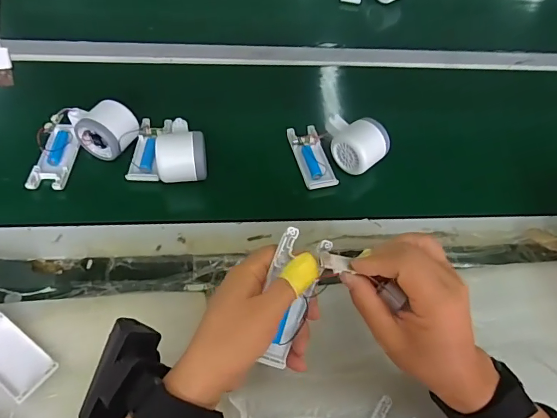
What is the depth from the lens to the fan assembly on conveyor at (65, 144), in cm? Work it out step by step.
Edges: (24, 185), (137, 119)
Real size parallel to the image plane ≈ 15.7 cm
Size in pixels = sqrt((137 - 24)^2 + (185 - 119)^2) = 131 px
Focal length ≈ 420 px
Distance from the camera = focal length * real size / size in pixels = 420 * 15.7 / 131 = 50.3 cm
